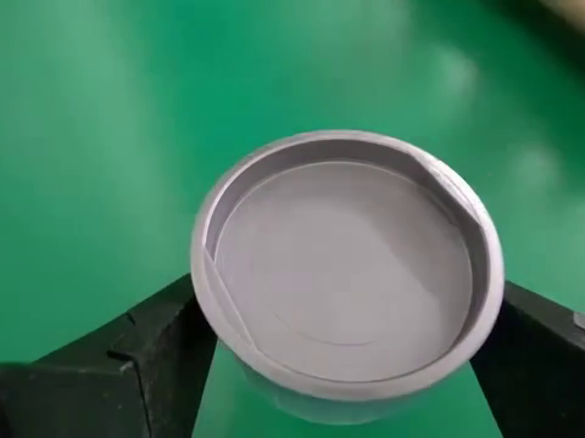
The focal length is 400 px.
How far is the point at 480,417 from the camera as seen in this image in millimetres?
145

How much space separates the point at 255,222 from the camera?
0.10 meters

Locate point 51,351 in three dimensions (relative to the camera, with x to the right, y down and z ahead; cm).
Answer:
(-9.9, 5.5, 16.6)

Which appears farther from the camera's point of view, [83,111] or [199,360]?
[83,111]

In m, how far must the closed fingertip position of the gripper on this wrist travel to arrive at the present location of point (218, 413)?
0.08

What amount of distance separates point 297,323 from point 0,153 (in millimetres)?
230

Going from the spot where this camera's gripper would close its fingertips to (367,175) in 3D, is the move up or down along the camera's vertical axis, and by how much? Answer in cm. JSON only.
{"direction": "up", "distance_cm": 2.9}

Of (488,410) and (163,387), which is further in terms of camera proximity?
(488,410)

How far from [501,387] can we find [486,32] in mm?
283

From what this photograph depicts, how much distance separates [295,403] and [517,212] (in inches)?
6.64

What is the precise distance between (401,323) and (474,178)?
0.509ft

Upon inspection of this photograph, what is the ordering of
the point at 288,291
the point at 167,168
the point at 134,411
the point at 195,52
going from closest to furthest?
1. the point at 134,411
2. the point at 288,291
3. the point at 167,168
4. the point at 195,52

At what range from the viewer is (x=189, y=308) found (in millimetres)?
80

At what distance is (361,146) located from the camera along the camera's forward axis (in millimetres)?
98

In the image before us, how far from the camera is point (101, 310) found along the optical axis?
0.17 meters

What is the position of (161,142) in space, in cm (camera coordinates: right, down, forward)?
(-7.5, -4.4, 23.1)

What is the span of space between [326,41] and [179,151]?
137 mm

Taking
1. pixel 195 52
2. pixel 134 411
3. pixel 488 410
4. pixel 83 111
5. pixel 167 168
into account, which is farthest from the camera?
pixel 195 52

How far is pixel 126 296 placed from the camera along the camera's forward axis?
178 mm

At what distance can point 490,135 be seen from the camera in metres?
0.23

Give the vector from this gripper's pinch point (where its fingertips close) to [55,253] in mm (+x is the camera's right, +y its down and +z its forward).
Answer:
(-128, -2, 83)

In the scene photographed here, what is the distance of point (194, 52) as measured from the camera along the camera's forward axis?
0.914 feet

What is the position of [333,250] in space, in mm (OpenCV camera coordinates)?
(10, 7, 91)

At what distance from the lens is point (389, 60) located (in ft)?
0.88

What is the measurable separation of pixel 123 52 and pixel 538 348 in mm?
301

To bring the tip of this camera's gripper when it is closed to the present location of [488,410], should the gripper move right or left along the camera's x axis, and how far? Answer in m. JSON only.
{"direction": "right", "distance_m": 0.059}

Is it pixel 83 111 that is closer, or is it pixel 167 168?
pixel 167 168
